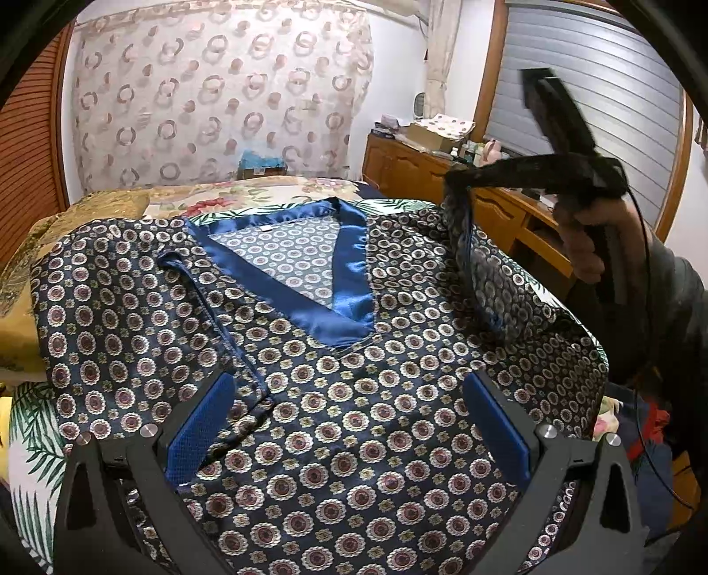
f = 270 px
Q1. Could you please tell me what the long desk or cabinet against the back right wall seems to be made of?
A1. Brown wood

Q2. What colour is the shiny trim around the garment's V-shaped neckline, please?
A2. Blue

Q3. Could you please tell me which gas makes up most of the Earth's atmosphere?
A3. Nitrogen

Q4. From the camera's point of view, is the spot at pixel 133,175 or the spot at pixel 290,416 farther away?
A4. spot at pixel 133,175

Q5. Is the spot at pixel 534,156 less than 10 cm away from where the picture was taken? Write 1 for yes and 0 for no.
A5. 0

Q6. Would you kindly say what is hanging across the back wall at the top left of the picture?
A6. It is a pale curtain with a pattern of rings and small blocks.

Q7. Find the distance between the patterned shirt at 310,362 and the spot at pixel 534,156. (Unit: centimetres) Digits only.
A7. 23.5

